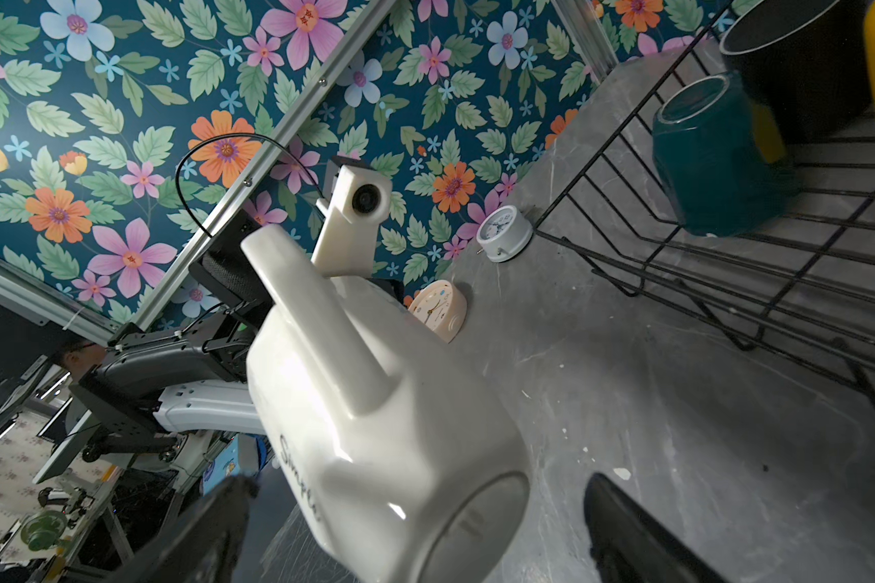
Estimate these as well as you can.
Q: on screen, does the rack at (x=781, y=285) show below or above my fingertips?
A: above
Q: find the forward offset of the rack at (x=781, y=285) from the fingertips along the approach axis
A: 18.9 centimetres
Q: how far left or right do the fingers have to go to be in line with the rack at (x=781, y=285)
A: right: 30.7 centimetres
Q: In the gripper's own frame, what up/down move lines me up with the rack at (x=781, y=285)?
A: down: 3.3 centimetres
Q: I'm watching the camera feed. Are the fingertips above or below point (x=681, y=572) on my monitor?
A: above
